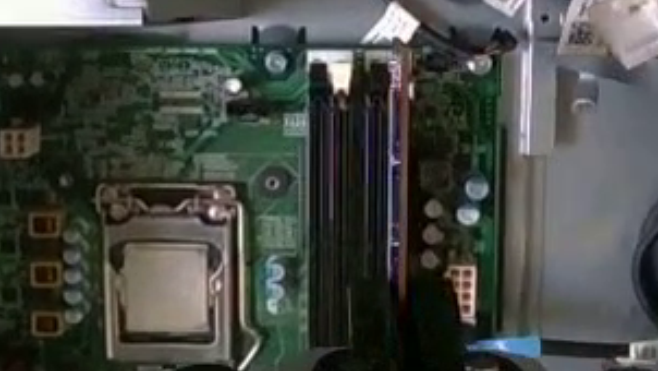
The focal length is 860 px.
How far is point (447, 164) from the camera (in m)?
0.30
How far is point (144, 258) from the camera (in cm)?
31.1
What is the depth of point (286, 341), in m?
0.32
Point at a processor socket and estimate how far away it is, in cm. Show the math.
Location: (171, 236)
Opposite edges: (105, 273), (240, 273)
Size in pixels = 240 - 105 = 135 px
True size ≈ 4.9 cm
Distance = focal length · true size / size in pixels = 860 · 4.9 / 135 = 31.2 cm
